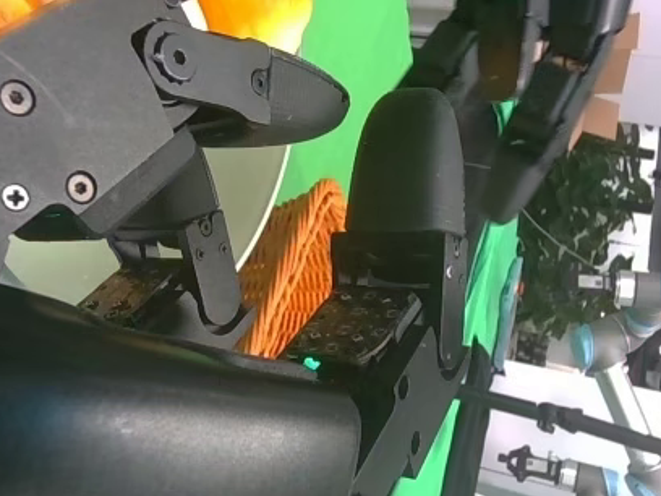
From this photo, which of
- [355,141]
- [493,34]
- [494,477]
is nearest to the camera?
[493,34]

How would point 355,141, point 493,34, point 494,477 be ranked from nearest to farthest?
point 493,34 → point 355,141 → point 494,477

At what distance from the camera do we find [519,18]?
28.2cm

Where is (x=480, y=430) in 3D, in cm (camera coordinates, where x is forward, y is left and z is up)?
(129.8, -31.4, -38.2)

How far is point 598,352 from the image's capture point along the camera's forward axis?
150.7cm

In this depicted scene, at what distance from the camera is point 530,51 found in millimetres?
290

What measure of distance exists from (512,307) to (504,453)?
0.433 metres

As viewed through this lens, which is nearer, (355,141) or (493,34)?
(493,34)

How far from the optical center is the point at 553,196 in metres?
3.959

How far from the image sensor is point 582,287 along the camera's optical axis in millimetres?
1214

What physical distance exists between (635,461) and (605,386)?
0.652ft

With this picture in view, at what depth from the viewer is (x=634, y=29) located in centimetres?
206.7

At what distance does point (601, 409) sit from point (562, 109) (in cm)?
181.5

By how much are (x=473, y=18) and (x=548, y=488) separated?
1.342m

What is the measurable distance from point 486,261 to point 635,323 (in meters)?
0.435

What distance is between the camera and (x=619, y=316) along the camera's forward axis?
136.4 cm

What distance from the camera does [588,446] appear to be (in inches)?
67.87

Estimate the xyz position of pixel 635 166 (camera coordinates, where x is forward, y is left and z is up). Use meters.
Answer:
(3.869, -1.934, 0.519)

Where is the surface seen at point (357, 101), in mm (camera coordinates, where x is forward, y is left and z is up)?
(669, -29, 155)

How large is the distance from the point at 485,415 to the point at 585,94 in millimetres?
1116

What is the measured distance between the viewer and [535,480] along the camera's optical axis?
4.583 ft
